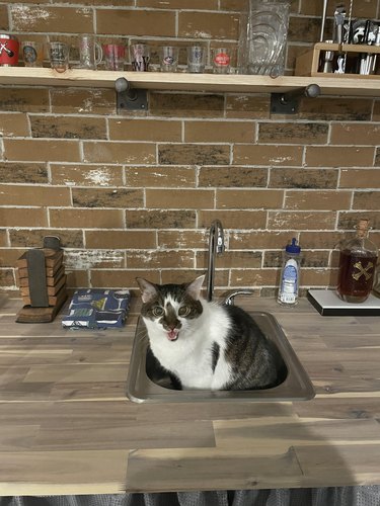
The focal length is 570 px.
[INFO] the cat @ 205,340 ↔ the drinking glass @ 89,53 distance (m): 0.7
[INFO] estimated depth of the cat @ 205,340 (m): 1.3
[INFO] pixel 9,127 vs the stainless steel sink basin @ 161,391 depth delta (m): 0.2
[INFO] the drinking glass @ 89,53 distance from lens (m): 1.3
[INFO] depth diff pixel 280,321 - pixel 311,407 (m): 0.3
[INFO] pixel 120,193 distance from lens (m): 1.5
